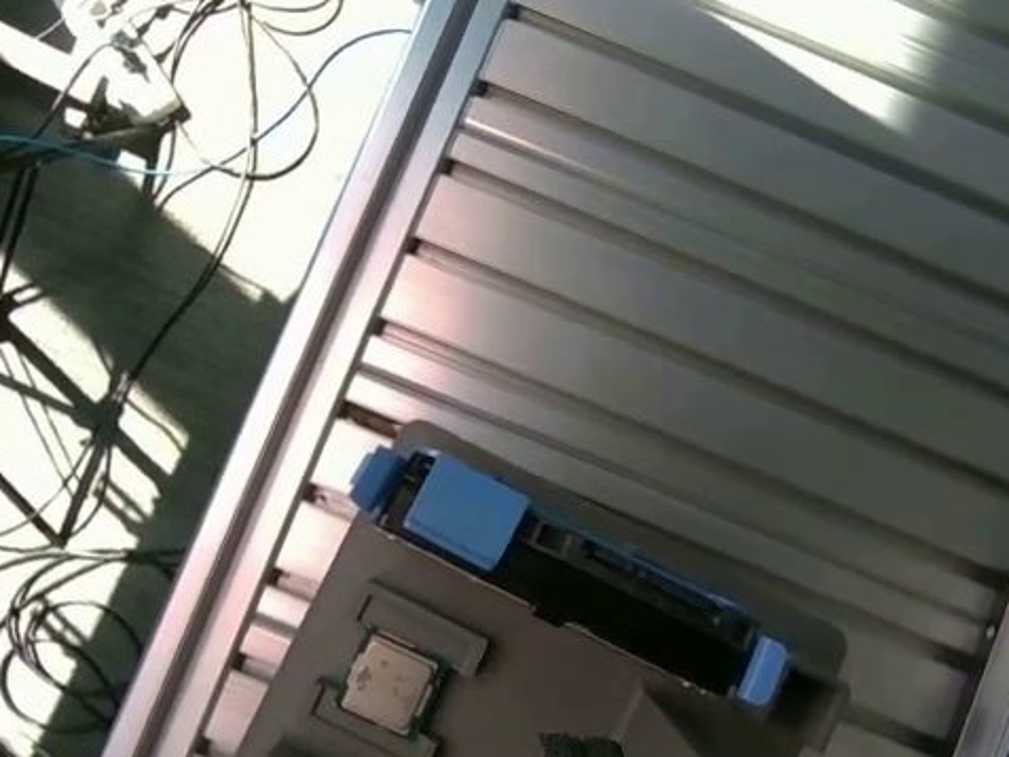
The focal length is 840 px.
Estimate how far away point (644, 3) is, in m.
0.384
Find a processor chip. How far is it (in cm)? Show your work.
Pixel: (388, 690)
Endpoints: (351, 666), (427, 704)
Size in pixels = sqrt((427 - 351)**2 + (704 - 666)**2) = 85 px
True size ~ 3.5 cm
Distance from the camera = focal length * true size / size in pixels = 840 * 3.5 / 85 = 34.6 cm
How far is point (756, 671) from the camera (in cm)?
20.5
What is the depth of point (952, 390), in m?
0.379
